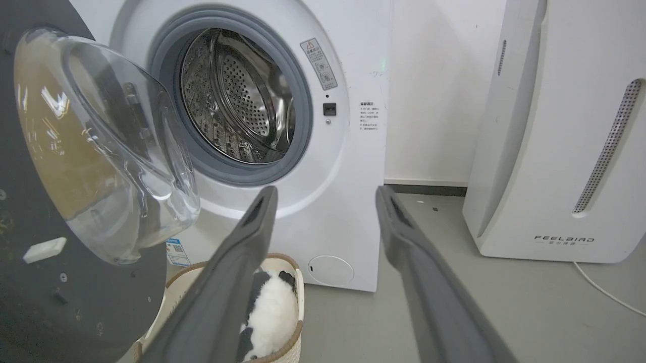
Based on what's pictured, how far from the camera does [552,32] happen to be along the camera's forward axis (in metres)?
0.41

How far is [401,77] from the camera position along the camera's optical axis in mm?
834

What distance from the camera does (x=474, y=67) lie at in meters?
0.78

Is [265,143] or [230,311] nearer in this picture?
[230,311]

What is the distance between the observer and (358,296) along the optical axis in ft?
2.10

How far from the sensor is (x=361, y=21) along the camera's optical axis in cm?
34.1

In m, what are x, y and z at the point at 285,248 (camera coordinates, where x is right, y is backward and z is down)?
(-0.088, -0.593, 0.164)

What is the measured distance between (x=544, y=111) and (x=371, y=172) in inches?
14.40

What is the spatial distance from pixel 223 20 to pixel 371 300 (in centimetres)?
67.2

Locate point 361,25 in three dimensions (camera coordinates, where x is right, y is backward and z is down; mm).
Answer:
(53, -344, -214)

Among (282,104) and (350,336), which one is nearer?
(350,336)

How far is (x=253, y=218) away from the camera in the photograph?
95 mm

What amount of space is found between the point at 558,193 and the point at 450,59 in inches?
19.27

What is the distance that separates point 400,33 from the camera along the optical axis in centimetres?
77.4

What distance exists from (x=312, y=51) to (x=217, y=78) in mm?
580

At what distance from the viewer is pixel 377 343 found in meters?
0.54

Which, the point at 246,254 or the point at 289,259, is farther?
the point at 289,259

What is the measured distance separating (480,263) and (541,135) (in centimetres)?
38.7

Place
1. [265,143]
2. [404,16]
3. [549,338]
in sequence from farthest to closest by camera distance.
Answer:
1. [265,143]
2. [404,16]
3. [549,338]

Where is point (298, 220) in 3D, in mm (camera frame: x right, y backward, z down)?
(-54, -542, 90)

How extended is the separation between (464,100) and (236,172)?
75.7 cm

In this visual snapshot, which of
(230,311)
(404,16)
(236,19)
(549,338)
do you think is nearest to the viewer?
(230,311)

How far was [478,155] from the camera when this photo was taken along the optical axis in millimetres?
727
